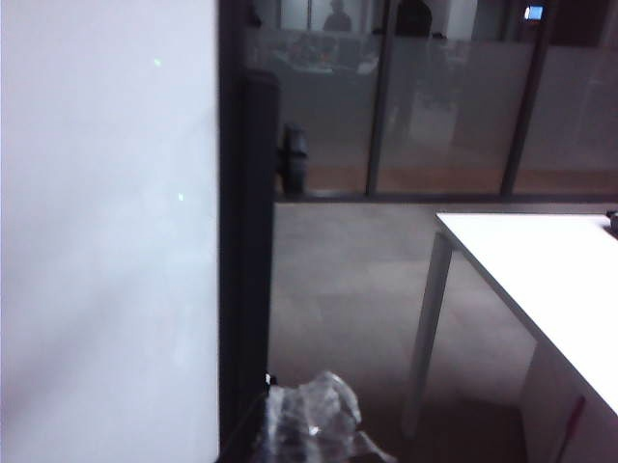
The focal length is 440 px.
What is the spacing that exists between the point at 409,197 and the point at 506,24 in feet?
4.17

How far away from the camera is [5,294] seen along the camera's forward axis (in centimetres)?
29.0

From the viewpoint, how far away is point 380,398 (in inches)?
60.61

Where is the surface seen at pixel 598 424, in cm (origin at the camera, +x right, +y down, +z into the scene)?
(69.7, 47.9, 107.7)

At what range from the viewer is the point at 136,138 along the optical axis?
0.872 feet

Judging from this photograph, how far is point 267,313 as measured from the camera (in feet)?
1.03

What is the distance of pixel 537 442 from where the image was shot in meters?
1.30

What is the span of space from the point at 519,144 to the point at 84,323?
11.056ft

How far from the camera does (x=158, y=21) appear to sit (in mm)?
244

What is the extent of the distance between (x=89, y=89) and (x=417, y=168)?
3089mm

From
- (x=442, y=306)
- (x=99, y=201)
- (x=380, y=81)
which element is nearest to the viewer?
(x=99, y=201)

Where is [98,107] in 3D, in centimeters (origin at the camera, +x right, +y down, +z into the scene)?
(-12.5, -7.1, 25.5)

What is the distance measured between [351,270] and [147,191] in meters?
2.07

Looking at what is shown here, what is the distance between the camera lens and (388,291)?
2.15 metres

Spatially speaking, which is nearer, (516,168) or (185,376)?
(185,376)

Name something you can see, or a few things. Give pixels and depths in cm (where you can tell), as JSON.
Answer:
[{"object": "glass partition", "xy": [435, 107]}, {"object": "white table", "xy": [541, 271], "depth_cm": 92.4}, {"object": "dark knob", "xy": [292, 155], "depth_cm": 26.8}]

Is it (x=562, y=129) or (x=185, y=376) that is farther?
(x=562, y=129)

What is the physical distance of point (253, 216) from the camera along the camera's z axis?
0.916ft
